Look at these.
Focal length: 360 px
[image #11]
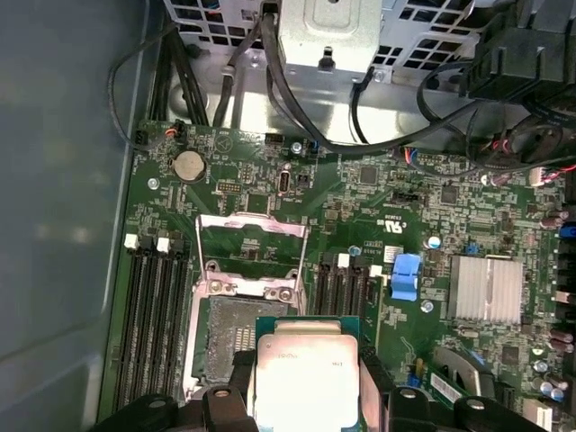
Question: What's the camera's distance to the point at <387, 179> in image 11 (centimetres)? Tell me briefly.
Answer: About 24.9 centimetres.

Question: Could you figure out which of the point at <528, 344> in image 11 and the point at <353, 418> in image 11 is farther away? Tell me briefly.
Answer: The point at <528, 344> in image 11 is the farther one.

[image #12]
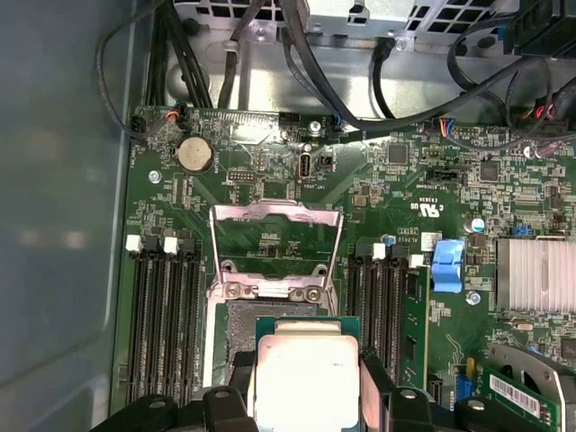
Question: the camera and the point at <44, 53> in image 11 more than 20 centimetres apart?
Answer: no

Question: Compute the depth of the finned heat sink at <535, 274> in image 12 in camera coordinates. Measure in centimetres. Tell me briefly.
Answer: The finned heat sink at <535, 274> in image 12 sits about 20.3 centimetres away.

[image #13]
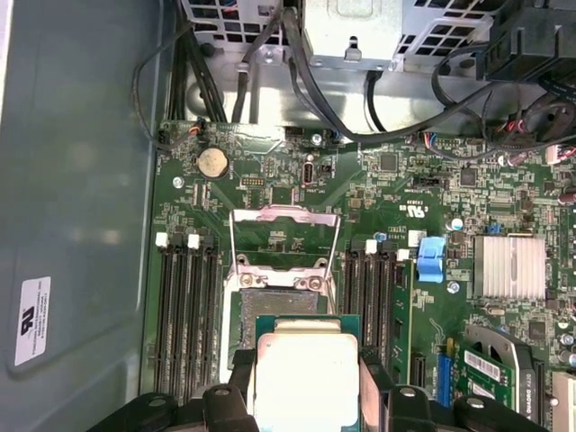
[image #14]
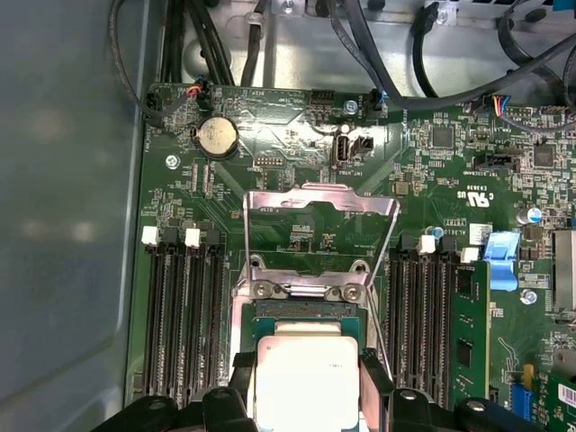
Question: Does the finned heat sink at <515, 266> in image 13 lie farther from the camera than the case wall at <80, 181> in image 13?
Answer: yes

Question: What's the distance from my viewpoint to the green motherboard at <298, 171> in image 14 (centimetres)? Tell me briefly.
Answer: Somewhere near 19.2 centimetres.

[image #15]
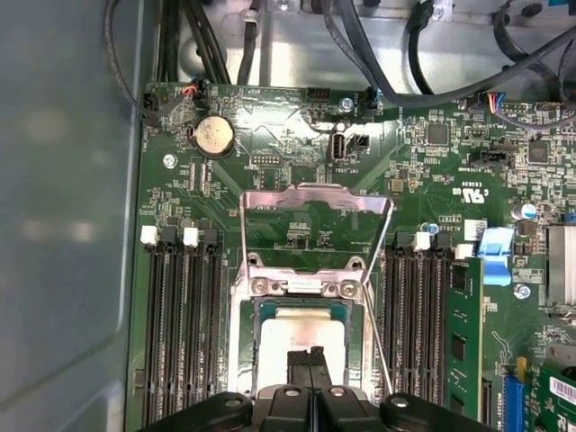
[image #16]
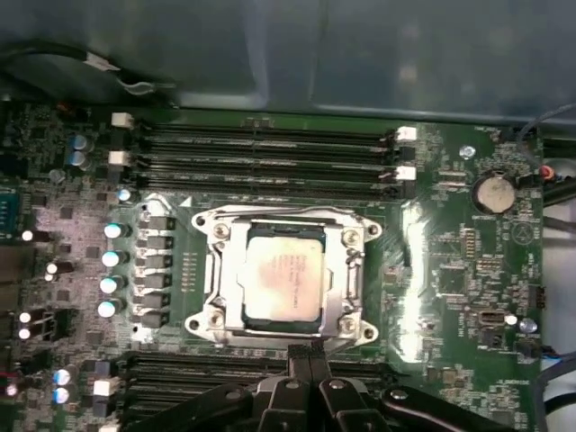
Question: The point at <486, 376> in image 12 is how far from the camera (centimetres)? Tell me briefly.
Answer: Its depth is about 18.6 centimetres.

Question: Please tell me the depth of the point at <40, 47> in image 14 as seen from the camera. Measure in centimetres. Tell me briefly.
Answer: Around 10.8 centimetres.

